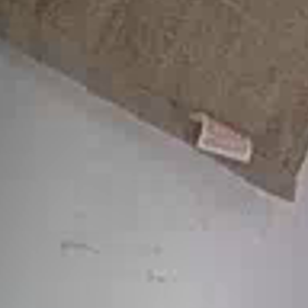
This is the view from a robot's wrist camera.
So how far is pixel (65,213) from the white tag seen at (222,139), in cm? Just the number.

8.2

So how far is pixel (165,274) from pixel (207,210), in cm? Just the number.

3.8

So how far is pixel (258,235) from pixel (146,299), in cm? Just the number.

7.0

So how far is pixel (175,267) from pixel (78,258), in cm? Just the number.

5.2

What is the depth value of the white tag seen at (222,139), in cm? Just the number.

33.2

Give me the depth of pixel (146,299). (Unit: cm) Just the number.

33.7

